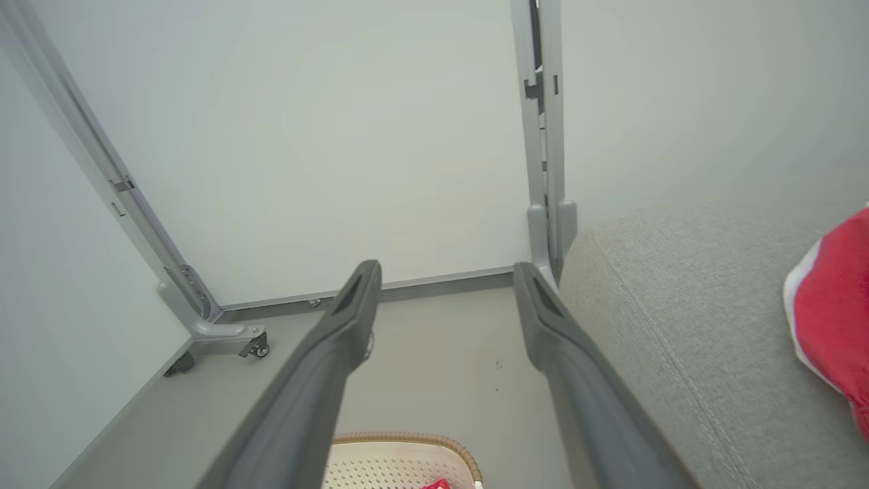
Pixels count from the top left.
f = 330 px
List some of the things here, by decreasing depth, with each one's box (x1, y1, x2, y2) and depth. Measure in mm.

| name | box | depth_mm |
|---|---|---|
| white partition board | [35, 0, 529, 306] | 745 |
| white partition board | [561, 0, 869, 232] | 636 |
| beige woven basket | [322, 432, 483, 489] | 463 |
| gray fabric sofa | [561, 165, 869, 489] | 288 |

